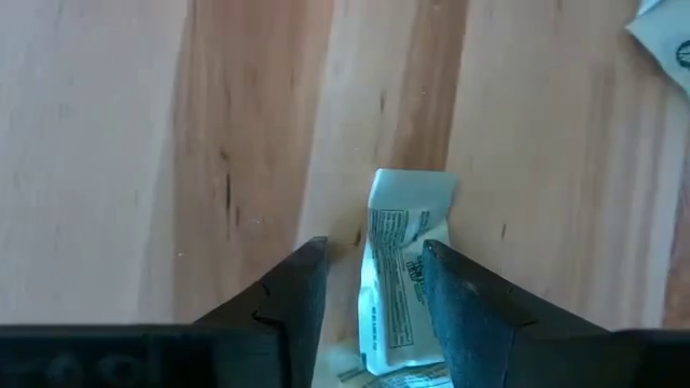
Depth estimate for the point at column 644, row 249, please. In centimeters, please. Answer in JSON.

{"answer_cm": 12.3}

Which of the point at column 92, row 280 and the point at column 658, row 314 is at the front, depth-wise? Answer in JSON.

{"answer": "point at column 92, row 280"}

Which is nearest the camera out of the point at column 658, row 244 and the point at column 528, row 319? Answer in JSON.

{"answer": "point at column 528, row 319"}

